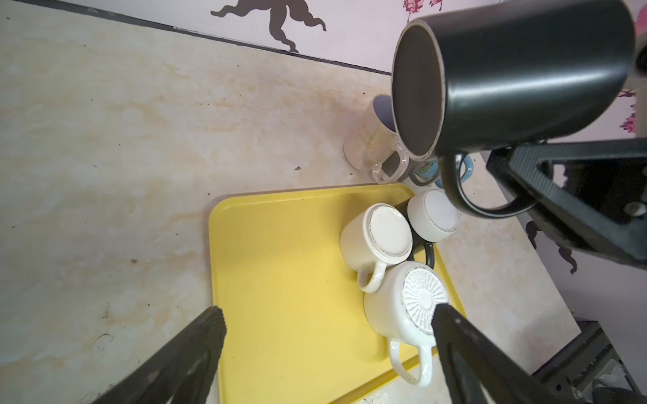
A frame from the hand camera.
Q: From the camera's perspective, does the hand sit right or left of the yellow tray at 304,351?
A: right
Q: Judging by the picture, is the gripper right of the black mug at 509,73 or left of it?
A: left
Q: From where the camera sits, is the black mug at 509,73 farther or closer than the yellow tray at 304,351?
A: closer
